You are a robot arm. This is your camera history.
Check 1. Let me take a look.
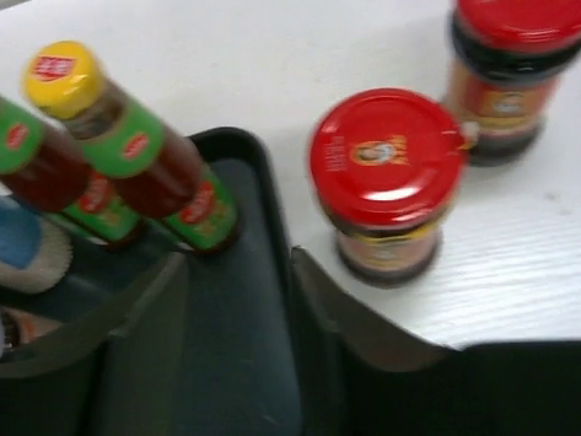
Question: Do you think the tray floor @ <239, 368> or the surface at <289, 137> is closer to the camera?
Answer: the tray floor @ <239, 368>

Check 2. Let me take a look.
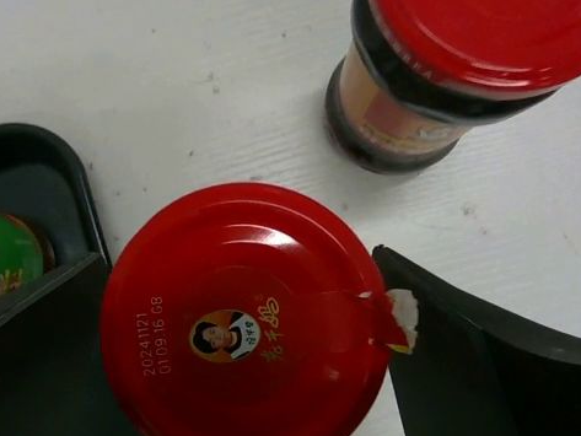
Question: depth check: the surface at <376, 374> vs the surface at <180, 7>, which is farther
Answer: the surface at <180, 7>

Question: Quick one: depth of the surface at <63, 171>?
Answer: 23.5 cm

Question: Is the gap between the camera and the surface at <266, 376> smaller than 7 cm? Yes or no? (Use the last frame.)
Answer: no

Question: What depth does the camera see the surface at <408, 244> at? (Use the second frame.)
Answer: 24.6 cm

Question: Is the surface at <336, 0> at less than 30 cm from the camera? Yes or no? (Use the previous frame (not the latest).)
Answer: no

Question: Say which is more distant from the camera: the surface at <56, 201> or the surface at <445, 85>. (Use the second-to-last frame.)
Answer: the surface at <445, 85>

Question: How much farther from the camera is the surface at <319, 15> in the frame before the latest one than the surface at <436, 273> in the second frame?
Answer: 16.9 cm

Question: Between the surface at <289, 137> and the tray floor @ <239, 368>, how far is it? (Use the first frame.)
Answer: 17.5 cm

